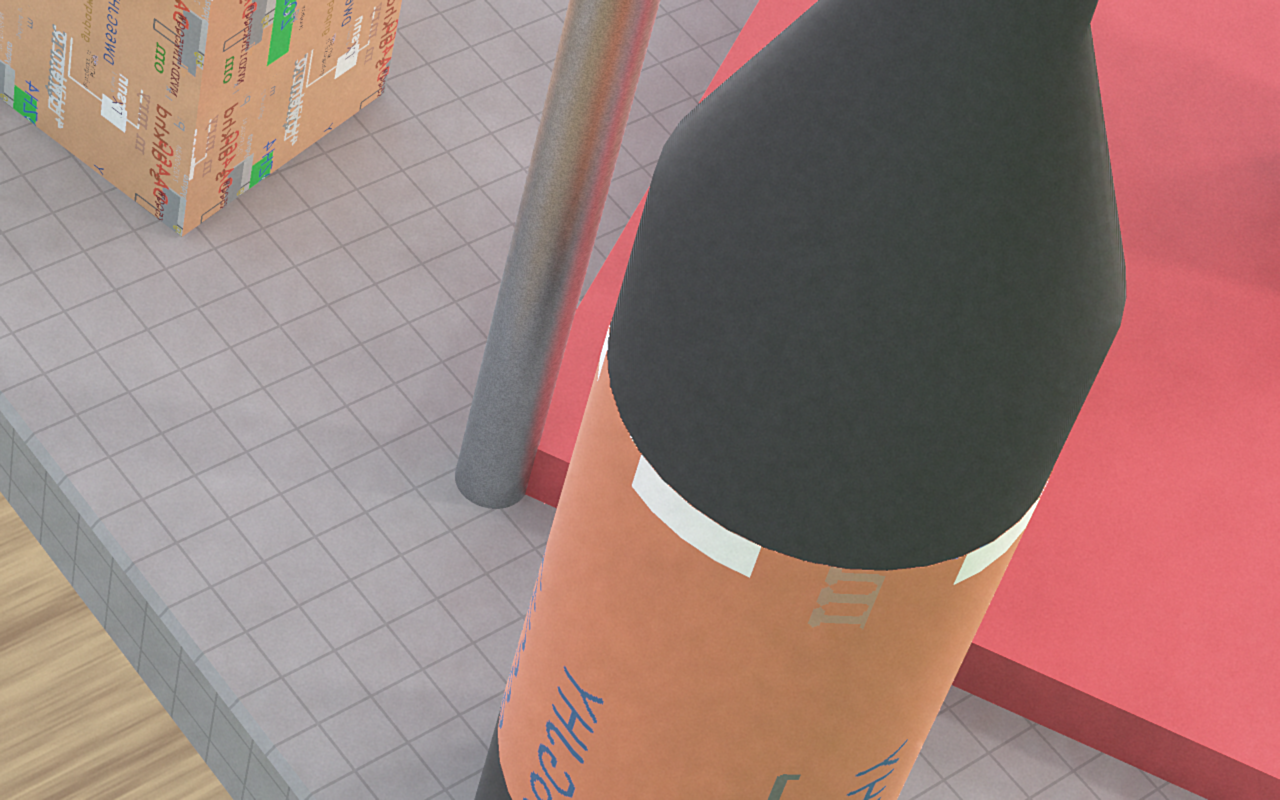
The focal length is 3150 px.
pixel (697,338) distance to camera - 18.5 in.
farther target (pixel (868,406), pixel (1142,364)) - Pixel (1142,364).
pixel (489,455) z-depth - 26.1 in.
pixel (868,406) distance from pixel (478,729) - 7.9 in.
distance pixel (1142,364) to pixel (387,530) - 7.1 in.
